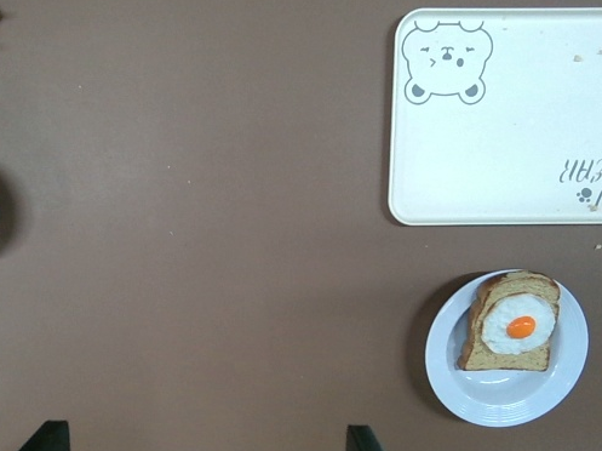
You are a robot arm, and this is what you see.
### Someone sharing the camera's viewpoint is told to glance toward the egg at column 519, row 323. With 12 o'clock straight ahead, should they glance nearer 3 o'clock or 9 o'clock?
3 o'clock

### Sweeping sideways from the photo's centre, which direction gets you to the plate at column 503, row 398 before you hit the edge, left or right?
right

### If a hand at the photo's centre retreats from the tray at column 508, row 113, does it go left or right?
left

